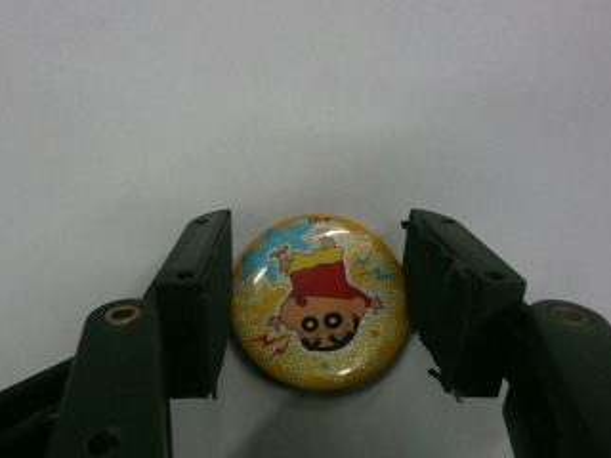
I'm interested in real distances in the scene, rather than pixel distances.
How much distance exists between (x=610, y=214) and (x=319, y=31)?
0.108m

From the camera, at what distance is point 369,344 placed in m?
0.088

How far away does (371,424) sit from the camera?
10.1cm

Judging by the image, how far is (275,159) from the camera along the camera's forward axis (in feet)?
0.421

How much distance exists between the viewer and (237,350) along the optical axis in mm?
93

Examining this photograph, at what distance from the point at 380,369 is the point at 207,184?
2.84 inches

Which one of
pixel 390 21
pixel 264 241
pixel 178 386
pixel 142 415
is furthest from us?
pixel 390 21

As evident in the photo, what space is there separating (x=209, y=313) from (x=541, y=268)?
0.091 metres

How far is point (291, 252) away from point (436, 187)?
2.17 inches

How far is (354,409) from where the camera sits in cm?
10.2

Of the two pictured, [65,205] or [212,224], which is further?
[65,205]

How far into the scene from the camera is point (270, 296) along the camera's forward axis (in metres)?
0.089

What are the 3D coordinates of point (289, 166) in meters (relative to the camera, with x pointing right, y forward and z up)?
(-0.005, 0.127, 0.019)

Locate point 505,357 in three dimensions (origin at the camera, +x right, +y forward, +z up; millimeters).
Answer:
(34, 74, -22)

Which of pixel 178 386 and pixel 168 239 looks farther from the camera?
pixel 168 239

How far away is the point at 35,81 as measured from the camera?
0.463 feet

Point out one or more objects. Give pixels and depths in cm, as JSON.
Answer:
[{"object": "round yellow cartoon badge", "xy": [319, 304], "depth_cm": 8.9}]

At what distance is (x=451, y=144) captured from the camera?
0.428ft
